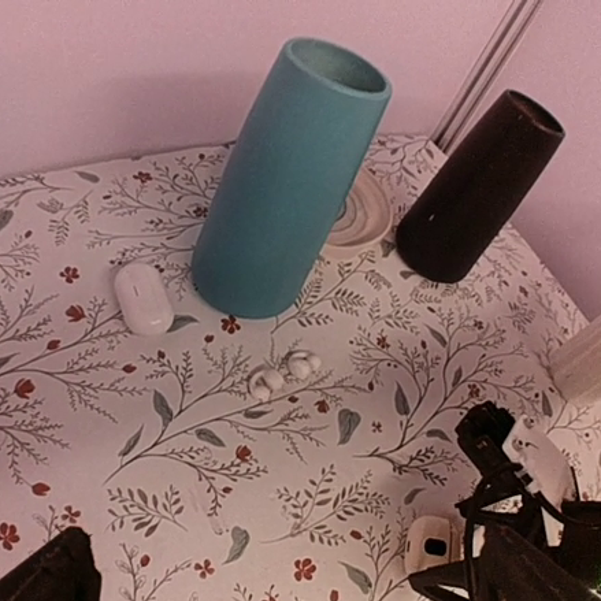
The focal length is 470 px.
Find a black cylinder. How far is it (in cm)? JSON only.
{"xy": [477, 190], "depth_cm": 40.6}
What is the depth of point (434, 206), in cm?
44.7
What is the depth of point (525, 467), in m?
0.224
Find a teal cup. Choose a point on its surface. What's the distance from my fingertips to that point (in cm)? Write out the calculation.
Where the fingertips would meet: pixel (287, 558), depth ≈ 9.4 cm
Teal cup: pixel (295, 160), depth ≈ 26.5 cm
Forward = object depth - fingertip depth = 26.5 - 9.4 = 17.1 cm
Right of the fingertips ≈ 0.5 cm
Down from the fingertips ≈ -14.7 cm
Distance = √(forward² + right² + down²) = √(17.1² + 0.5² + (-14.7)²) = 22.6 cm
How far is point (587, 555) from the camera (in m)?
0.206
